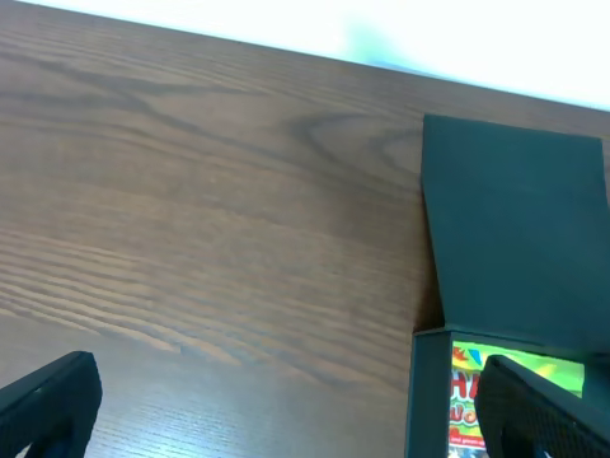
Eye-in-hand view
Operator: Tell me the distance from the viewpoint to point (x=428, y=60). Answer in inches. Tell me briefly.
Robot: About 18.9 inches.
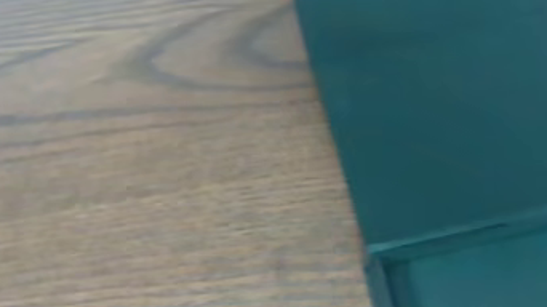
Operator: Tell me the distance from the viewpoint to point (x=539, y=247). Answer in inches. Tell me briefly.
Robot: About 13.9 inches.
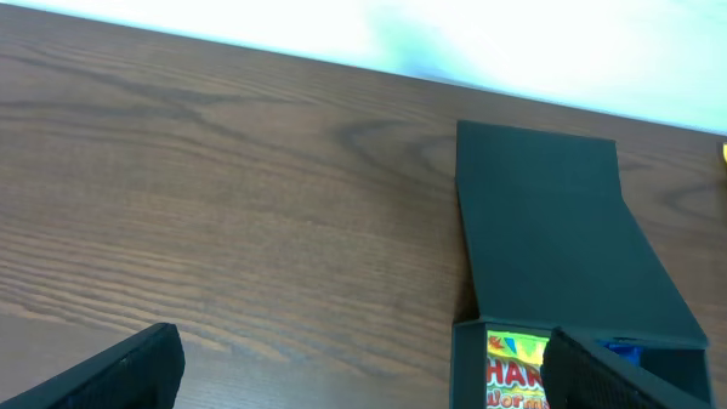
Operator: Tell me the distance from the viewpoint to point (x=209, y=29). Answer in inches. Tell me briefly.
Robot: About 19.4 inches.
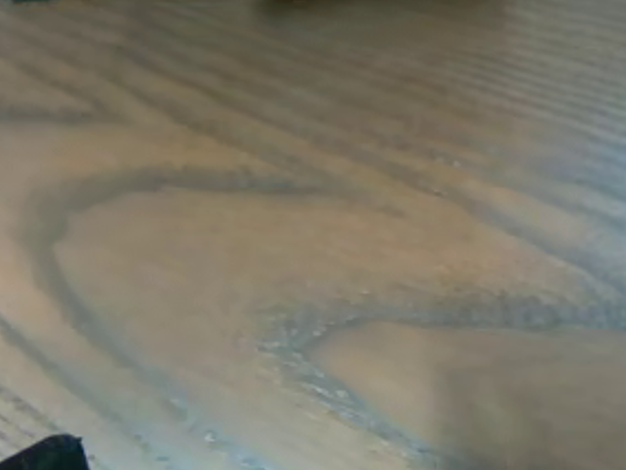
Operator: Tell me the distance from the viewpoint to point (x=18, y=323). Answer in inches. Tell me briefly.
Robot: About 9.1 inches.
